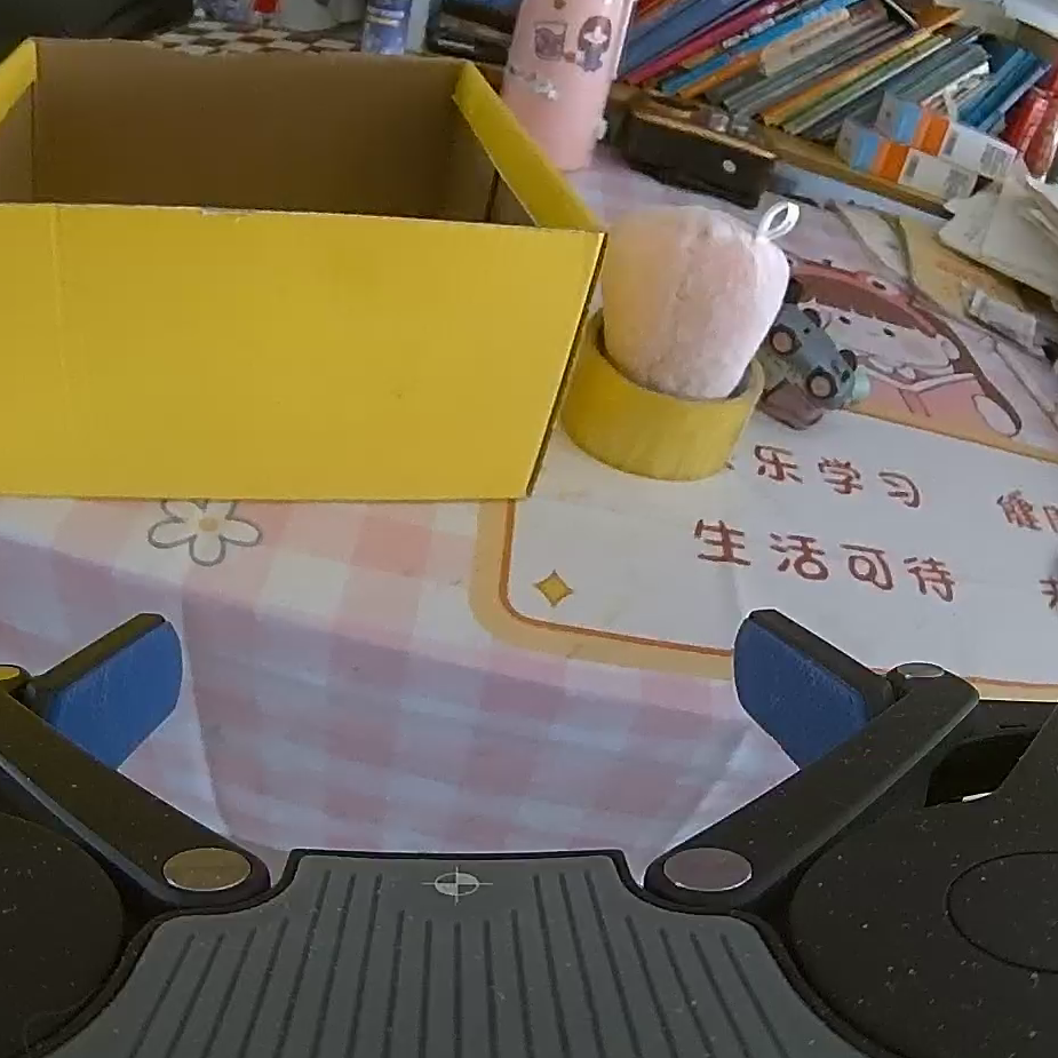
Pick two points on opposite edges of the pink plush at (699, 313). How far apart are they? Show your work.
Real span ≈ 7.9 cm
Opposite edges: (699, 206), (699, 398)
Span in the image = 398 - 206 = 192 px
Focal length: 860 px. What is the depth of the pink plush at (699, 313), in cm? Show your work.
Depth = focal length · real span / span in the image = 860 · 7.9 / 192 = 35.4 cm
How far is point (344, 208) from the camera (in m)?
0.46
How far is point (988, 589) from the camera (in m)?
0.34
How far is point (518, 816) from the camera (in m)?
0.31
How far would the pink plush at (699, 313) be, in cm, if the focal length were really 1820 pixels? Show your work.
Depth = focal length · real span / span in the image = 1820 · 7.9 / 192 = 74.9 cm
